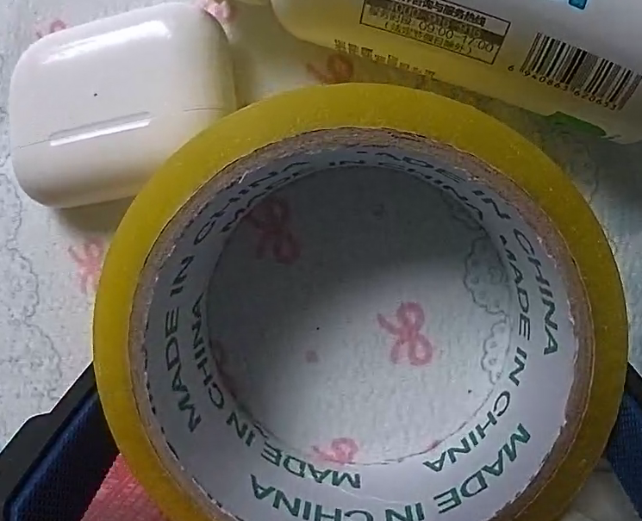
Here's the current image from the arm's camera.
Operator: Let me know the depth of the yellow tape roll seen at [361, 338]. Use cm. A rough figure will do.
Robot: 12 cm.
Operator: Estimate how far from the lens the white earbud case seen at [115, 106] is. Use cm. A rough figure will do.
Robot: 10 cm.
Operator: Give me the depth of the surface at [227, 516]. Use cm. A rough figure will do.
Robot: 9 cm.
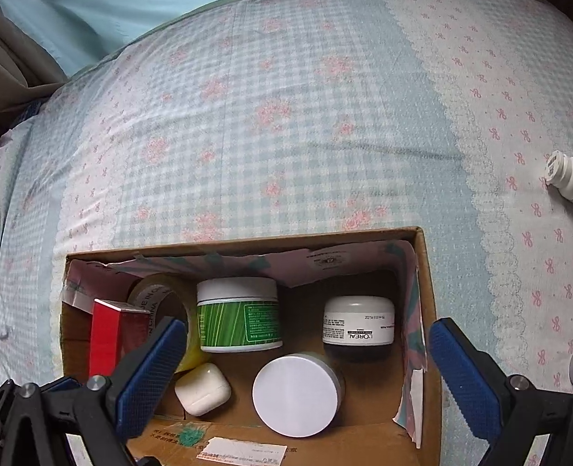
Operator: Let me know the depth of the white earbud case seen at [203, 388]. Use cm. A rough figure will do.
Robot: 23 cm.
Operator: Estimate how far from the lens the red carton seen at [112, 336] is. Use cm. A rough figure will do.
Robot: 20 cm.
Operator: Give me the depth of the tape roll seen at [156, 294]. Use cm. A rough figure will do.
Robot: 27 cm.
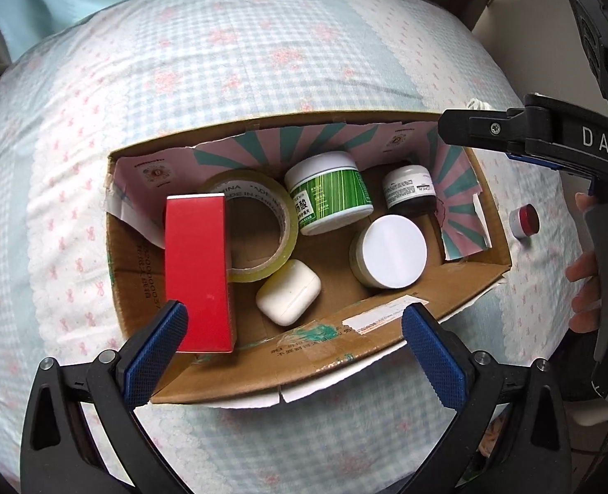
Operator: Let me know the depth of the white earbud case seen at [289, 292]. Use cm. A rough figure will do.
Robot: 22 cm.
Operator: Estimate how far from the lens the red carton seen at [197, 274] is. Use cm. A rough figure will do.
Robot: 15 cm.
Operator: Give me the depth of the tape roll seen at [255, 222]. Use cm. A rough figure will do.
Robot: 24 cm.
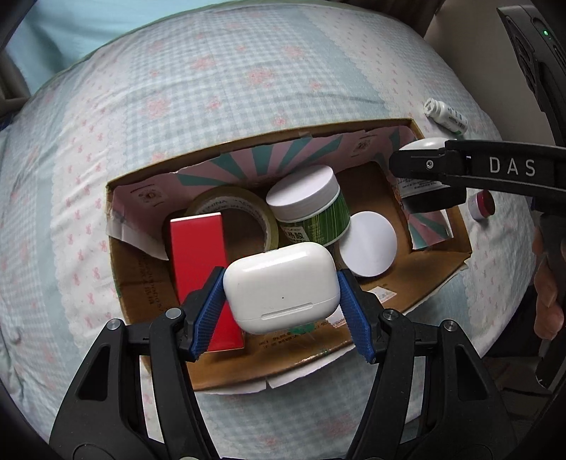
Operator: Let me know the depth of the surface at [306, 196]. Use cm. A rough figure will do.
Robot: 18 cm.
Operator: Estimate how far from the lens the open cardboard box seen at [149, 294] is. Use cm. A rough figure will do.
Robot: 15 cm.
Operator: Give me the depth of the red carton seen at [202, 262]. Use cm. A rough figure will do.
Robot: 15 cm.
